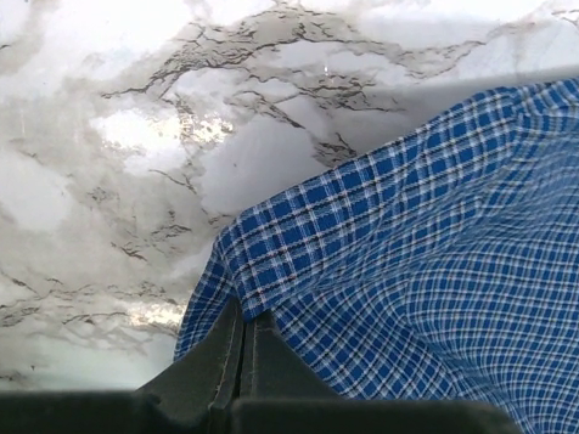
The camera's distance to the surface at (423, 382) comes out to twenty centimetres.
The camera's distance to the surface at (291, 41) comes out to twenty centimetres.
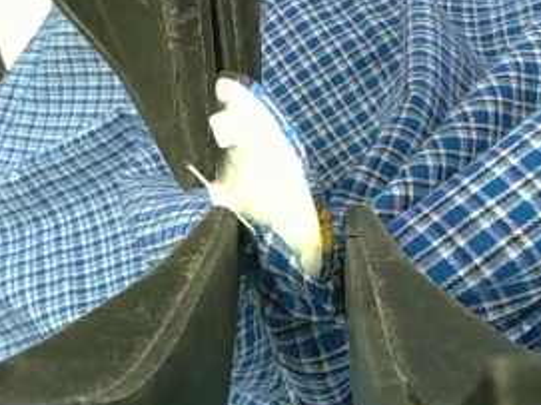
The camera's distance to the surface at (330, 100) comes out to twenty-six centimetres.
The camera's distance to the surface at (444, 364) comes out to eight centimetres.
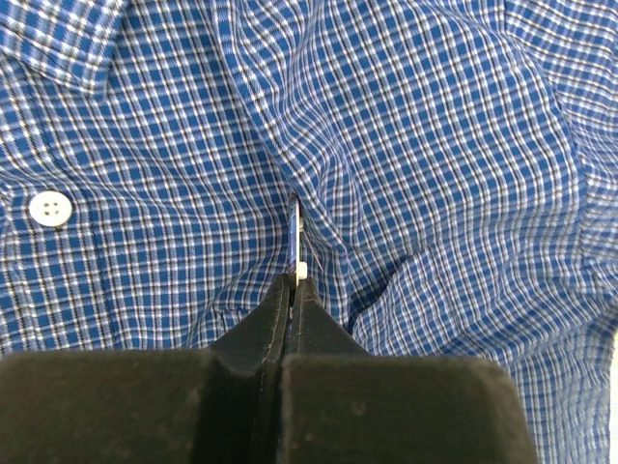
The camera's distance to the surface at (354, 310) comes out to seventeen centimetres.
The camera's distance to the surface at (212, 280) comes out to fifteen centimetres.
